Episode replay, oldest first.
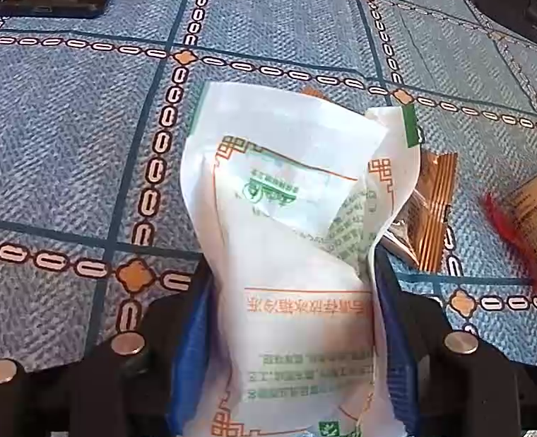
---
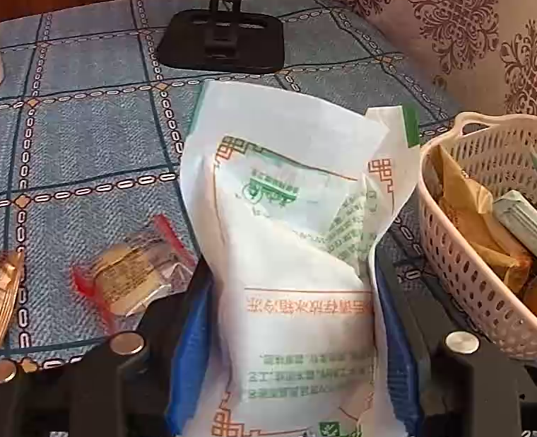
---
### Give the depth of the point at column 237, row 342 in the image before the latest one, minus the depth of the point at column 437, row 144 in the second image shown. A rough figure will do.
-6 inches

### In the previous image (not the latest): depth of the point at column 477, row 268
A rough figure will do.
7 inches

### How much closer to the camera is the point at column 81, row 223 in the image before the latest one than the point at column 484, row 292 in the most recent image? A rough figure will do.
2 inches

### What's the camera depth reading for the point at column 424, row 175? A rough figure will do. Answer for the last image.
10 inches

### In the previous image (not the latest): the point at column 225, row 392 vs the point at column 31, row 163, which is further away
the point at column 31, row 163

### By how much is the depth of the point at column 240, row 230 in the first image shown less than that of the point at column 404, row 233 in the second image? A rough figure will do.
7 inches

